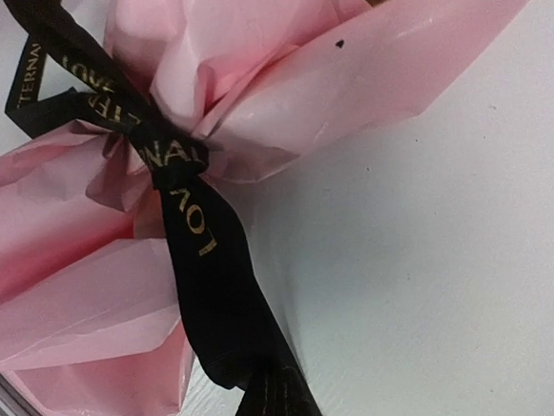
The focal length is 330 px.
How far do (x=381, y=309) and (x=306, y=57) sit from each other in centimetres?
13.9

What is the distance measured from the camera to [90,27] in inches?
7.00

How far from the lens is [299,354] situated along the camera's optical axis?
6.85 inches

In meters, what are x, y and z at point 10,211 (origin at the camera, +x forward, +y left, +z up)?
(0.093, 0.098, -0.001)

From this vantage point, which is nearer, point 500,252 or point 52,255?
point 52,255

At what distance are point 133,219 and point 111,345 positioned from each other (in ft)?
0.161

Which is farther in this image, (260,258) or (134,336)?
(260,258)

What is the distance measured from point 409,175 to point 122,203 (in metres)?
0.148

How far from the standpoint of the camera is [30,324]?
3.44 inches

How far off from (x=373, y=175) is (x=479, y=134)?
8.0 centimetres

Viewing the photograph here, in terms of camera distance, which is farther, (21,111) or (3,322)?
(21,111)

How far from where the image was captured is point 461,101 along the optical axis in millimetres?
178

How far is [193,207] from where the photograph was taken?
10.9cm

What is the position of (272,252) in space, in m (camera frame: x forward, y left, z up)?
(0.175, 0.003, -0.024)

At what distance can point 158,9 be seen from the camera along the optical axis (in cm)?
9.2

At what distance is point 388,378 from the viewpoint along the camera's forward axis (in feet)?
0.570

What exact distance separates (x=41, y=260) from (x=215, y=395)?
12.9 cm

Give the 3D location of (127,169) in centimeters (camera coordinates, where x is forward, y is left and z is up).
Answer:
(12.2, 6.0, 1.6)

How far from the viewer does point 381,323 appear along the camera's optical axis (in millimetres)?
175

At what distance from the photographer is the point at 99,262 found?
0.332ft

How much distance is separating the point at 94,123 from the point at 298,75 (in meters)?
0.085
